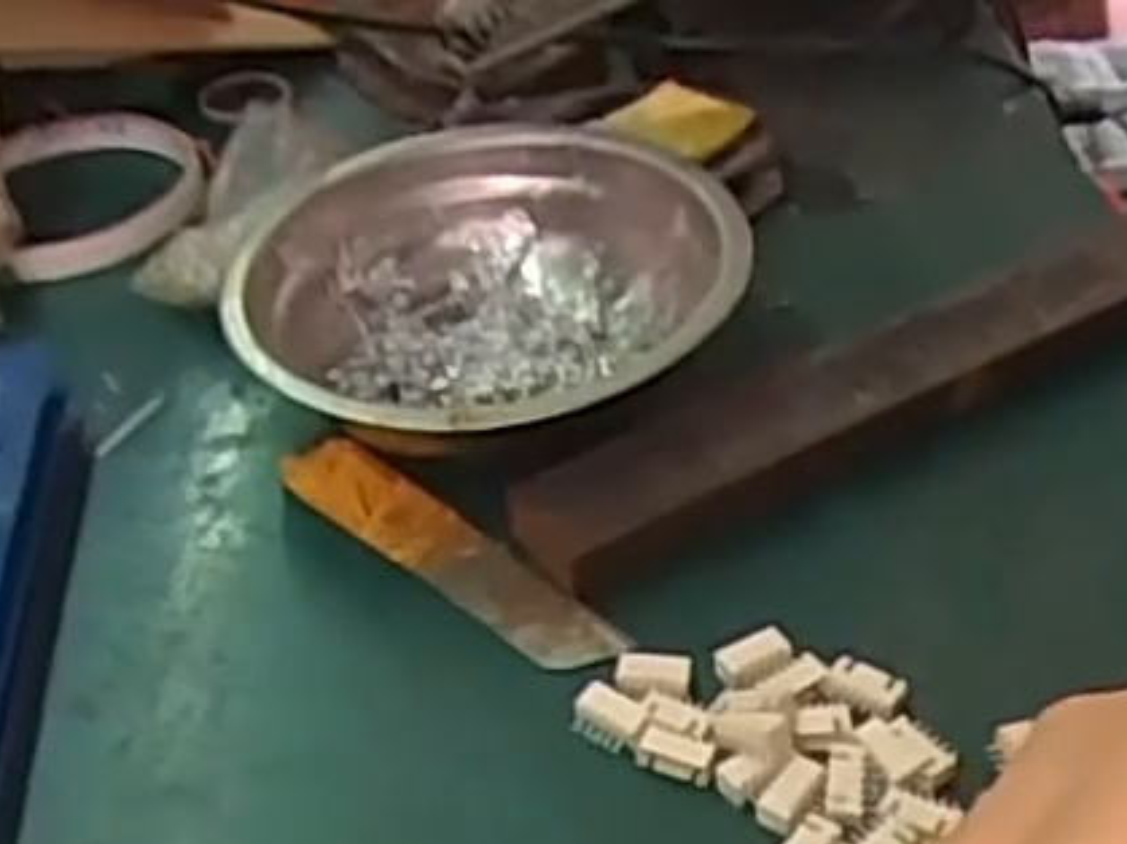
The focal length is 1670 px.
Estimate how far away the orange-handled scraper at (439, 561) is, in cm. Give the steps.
Edge pixels: (299, 450), (603, 661)
Physical size ~ 8.6 cm
Size in pixels = sqrt((603 - 299)**2 + (661 - 450)**2) = 370 px
Distance = focal length * physical size / size in pixels = 1670 * 8.6 / 370 = 38.8 cm
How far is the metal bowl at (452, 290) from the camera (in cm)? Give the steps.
Edge pixels: (230, 347), (739, 202)
Physical size ~ 13.2 cm
Size in pixels = sqrt((739 - 230)**2 + (347 - 202)**2) = 529 px
Distance = focal length * physical size / size in pixels = 1670 * 13.2 / 529 = 41.7 cm
